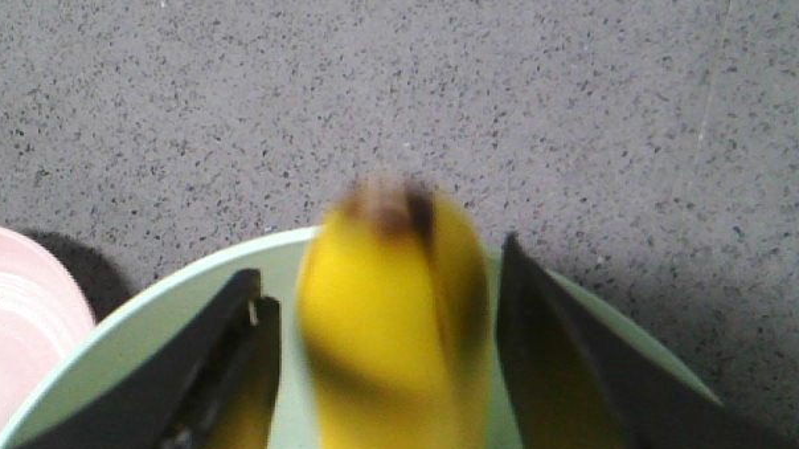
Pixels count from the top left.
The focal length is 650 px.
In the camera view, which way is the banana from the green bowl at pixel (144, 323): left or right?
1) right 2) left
1

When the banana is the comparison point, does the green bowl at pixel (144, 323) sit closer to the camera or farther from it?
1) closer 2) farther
2

